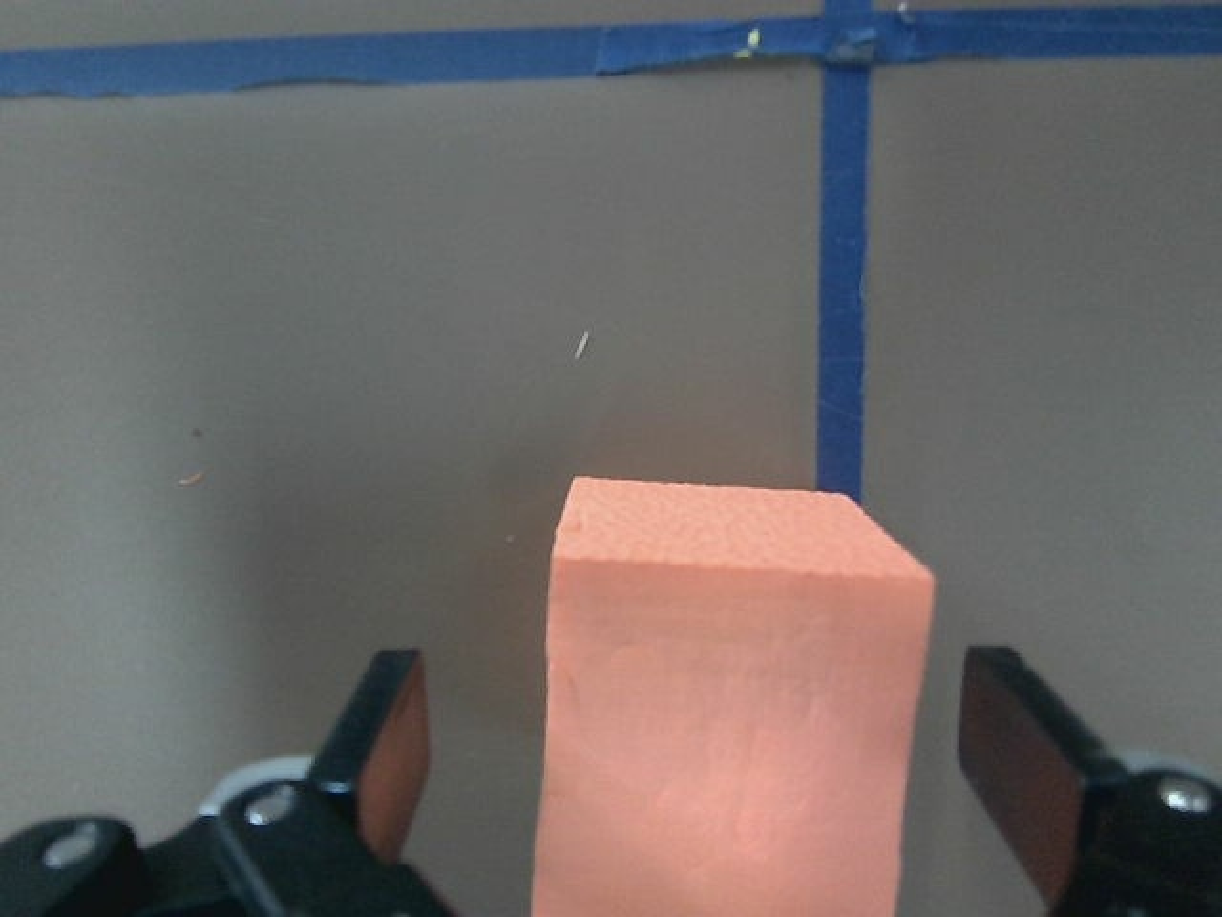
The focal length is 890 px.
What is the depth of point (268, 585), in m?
0.196
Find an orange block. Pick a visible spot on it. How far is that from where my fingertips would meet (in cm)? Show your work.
Where the fingertips would meet: at (690, 672), depth ~ 15.9 cm
Orange block: at (739, 629), depth ~ 13.7 cm
Ahead = object depth - fingertip depth = 13.7 - 15.9 = -2.2 cm
Right of the fingertips ~ 0.6 cm
Down from the fingertips ~ -1.2 cm
Distance = sqrt(ahead**2 + right**2 + down**2) = sqrt((-2.2)**2 + 0.6**2 + (-1.2)**2) = 2.6 cm
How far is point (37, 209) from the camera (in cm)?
18.2
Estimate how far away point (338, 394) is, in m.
0.189
